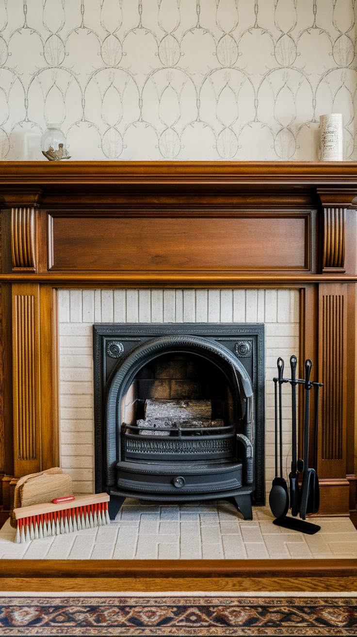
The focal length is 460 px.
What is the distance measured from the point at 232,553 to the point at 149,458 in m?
0.54

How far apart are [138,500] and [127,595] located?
0.70 metres

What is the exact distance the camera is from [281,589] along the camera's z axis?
1632 mm

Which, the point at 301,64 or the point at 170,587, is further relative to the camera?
the point at 301,64

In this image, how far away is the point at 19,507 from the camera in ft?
6.65

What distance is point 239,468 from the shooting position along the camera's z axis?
210cm

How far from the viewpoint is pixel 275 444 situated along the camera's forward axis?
6.91 feet

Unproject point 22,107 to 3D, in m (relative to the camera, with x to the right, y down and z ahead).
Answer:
(-0.76, -1.03, 2.23)

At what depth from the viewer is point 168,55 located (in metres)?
2.22

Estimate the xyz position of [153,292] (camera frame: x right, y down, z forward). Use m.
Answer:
(-0.12, -0.13, 2.17)

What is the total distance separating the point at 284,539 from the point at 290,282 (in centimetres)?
112

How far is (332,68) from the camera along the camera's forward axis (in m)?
2.23

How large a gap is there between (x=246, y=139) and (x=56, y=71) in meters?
0.98

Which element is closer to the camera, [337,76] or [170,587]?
[170,587]

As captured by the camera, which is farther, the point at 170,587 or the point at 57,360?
the point at 57,360

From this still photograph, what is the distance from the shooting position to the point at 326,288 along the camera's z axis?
2133 millimetres

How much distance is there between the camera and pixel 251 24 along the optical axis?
2223mm

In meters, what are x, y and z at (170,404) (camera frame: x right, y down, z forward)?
(-0.04, 0.42, 2.26)

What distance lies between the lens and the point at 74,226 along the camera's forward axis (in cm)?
213

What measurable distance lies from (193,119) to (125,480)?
1.74 m

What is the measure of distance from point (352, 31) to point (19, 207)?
1808 millimetres
